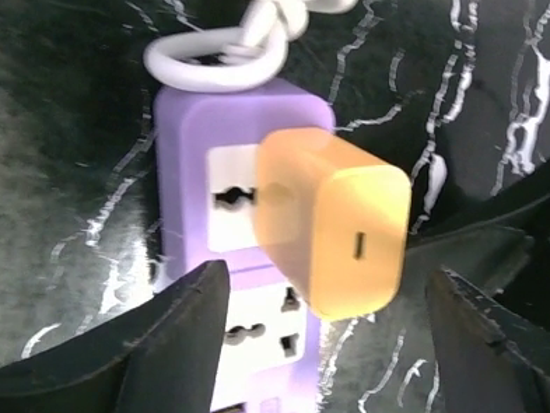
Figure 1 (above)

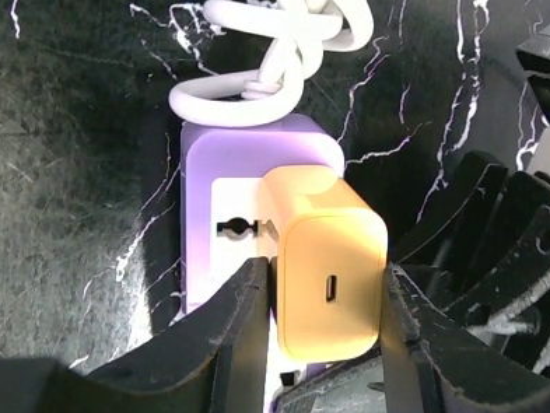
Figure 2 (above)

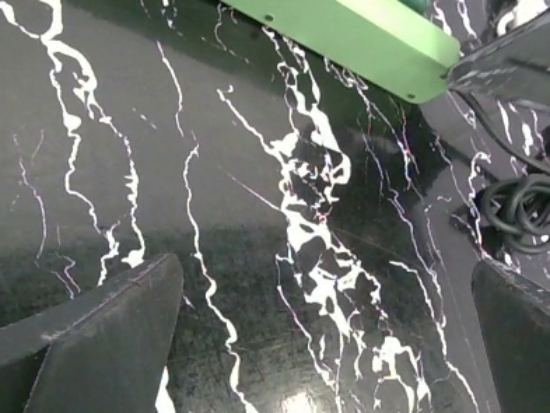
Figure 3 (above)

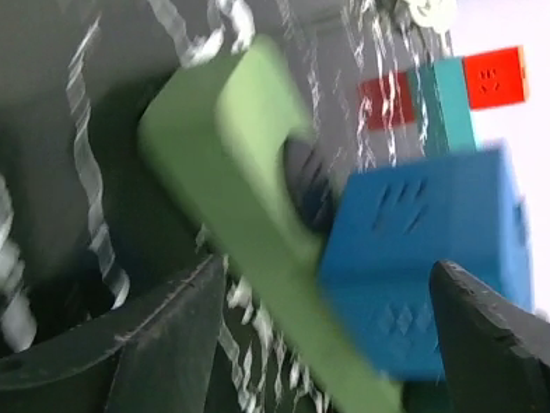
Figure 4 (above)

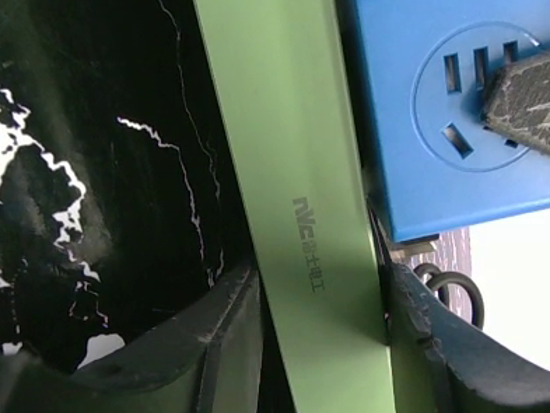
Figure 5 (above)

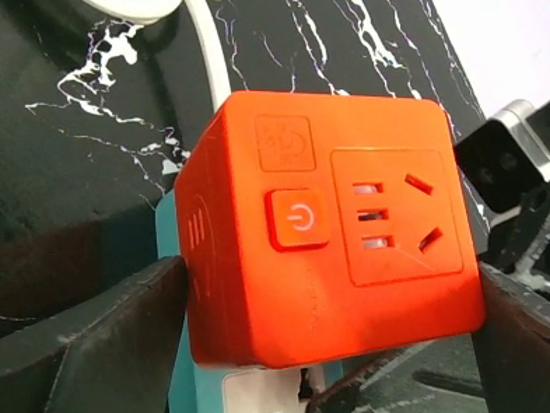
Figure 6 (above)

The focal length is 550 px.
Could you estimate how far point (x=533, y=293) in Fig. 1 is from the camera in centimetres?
22.0 cm

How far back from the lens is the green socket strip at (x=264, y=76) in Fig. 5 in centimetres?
11.6 cm

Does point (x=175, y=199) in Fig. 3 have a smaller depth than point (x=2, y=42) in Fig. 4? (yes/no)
No

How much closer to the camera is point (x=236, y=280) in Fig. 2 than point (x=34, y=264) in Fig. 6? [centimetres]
4.0 cm

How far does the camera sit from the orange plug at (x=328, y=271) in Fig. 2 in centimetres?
13.3 cm

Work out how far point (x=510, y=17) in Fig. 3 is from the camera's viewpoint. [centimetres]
47.7 cm

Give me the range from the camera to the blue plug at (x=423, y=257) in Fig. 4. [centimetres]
16.1 cm

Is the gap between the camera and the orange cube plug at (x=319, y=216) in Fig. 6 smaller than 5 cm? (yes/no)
No

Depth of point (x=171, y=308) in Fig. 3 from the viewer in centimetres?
14.9 cm

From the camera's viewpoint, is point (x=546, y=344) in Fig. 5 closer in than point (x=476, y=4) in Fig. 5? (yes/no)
No

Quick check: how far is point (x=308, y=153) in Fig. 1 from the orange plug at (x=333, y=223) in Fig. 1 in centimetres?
2.2 cm

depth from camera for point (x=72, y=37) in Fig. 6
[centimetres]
19.2 cm

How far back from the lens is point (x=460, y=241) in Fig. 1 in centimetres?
22.0 cm

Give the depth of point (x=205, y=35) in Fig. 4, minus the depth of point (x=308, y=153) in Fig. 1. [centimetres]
5.6 cm

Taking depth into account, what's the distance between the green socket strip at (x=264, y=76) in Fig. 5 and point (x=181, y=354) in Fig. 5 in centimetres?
6.0 cm

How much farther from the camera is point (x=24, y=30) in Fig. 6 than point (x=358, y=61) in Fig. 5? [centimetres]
6.7 cm

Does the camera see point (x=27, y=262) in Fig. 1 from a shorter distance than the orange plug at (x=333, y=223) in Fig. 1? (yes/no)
No

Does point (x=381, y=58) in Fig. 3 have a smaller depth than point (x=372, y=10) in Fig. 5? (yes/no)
No

